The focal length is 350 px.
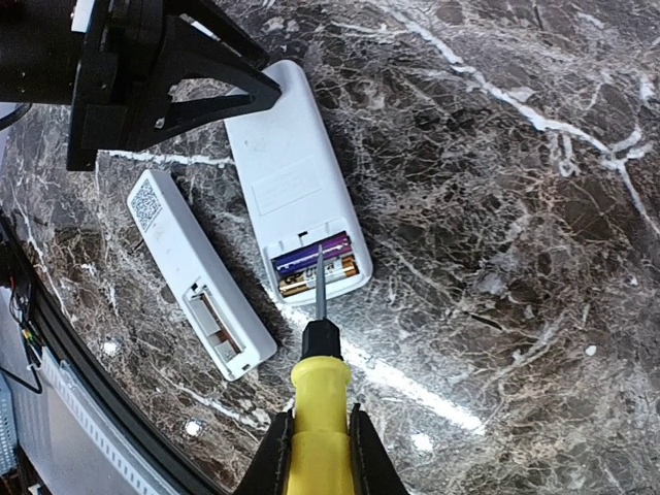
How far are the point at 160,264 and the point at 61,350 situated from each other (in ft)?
0.855

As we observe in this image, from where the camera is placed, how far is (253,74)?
0.488 feet

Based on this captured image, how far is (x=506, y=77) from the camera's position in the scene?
14.7 centimetres

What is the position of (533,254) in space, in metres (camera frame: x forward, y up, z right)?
(0.148, -0.003, 0.102)

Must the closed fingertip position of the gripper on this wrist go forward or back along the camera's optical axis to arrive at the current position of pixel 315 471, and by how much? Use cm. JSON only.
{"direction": "back", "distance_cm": 3.0}

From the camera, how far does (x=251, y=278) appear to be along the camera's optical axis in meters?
0.211

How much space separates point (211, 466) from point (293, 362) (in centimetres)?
13.5

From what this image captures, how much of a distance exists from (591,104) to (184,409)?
33.4 cm

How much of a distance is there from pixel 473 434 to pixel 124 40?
239mm

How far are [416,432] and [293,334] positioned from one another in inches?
3.58

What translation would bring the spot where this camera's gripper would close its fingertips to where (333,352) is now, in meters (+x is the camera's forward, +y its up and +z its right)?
(0.016, 0.019, 0.004)

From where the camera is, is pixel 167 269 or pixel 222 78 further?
pixel 167 269

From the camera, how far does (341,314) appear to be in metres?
0.189

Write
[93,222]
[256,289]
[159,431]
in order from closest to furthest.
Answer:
[256,289]
[159,431]
[93,222]

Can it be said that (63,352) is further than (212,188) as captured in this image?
Yes

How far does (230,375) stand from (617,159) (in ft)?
0.799

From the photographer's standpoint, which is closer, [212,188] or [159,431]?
[212,188]

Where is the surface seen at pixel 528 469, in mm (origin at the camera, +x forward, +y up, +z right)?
(148, -124, 117)

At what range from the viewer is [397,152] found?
173mm

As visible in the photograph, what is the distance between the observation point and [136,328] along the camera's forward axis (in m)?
0.261

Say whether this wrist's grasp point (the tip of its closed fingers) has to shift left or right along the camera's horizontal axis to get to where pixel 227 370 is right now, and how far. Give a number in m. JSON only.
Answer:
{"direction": "left", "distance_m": 0.056}

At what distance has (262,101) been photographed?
170 millimetres

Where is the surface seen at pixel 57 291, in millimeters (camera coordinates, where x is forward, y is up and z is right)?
(324, -49, -300)

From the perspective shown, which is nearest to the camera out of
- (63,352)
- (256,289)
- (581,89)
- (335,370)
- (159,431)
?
(335,370)

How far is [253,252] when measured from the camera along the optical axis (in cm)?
21.0

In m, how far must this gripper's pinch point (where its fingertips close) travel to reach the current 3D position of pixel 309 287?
0.090

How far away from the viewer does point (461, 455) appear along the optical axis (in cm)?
16.4
